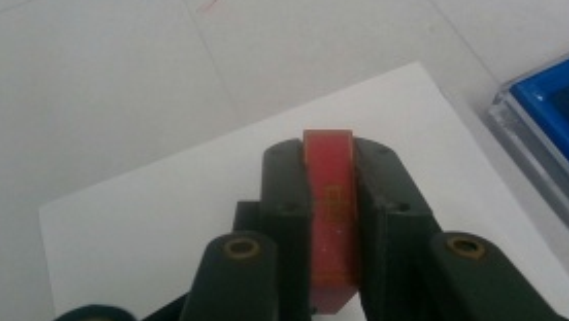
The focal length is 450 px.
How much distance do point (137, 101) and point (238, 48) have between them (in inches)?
1.76

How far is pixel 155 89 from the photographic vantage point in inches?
6.82

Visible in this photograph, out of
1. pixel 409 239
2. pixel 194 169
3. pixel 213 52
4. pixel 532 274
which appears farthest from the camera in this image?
pixel 213 52

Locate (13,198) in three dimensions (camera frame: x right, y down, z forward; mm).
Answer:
(-96, 13, 158)

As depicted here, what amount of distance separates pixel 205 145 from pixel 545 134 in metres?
0.11

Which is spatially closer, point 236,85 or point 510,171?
point 510,171

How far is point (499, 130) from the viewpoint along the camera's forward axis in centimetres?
15.4

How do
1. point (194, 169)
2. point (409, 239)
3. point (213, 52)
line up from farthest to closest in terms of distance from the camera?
point (213, 52), point (194, 169), point (409, 239)

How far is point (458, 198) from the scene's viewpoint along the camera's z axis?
14.6 centimetres

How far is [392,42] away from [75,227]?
0.441ft

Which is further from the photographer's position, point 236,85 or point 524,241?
point 236,85

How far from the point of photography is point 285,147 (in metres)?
0.11

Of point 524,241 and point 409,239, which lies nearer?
point 409,239

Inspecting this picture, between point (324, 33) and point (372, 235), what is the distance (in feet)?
0.39

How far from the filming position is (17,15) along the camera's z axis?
19.4cm

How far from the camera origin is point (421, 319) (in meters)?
0.07

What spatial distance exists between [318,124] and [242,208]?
8.1cm

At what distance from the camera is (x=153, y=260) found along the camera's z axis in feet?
0.48

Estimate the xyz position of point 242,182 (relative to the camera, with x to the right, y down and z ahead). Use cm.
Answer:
(-1.4, 0.7, 15.4)

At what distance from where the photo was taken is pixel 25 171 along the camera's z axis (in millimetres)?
162

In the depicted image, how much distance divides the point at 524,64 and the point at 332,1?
0.08 metres

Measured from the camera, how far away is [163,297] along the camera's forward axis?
14.0 cm

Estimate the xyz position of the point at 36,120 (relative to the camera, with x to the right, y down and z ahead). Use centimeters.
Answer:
(-9.5, -1.5, 17.1)
